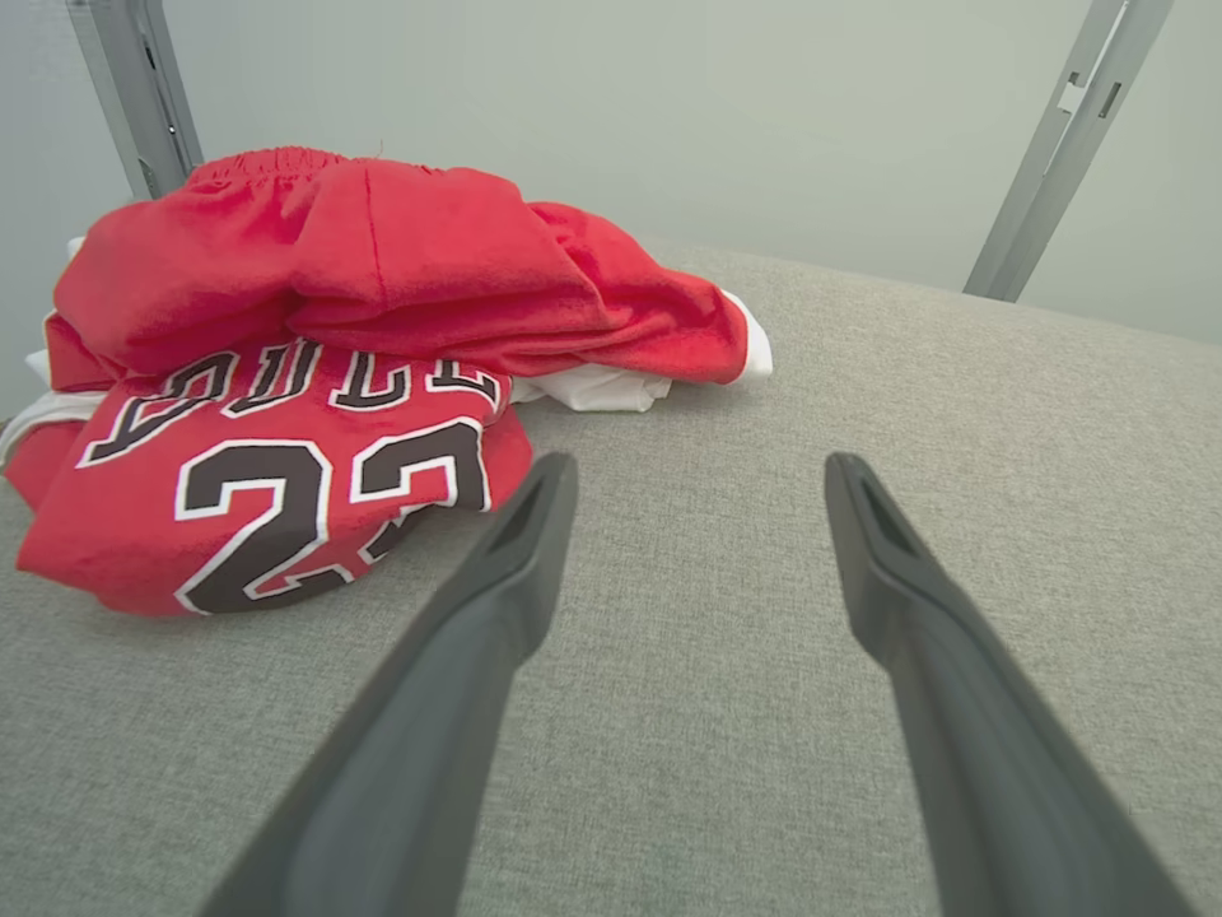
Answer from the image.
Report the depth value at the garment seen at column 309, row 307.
21.1 centimetres
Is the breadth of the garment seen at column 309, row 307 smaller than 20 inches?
yes
